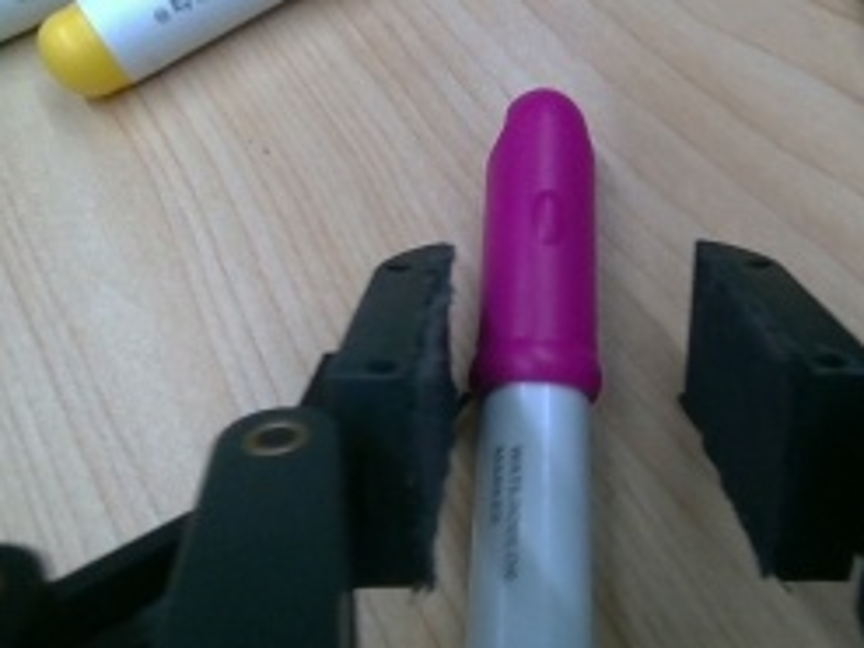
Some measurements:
Looking at the magenta cap @ (540, 292), how wide is it?
It's about 1.3 centimeters across.
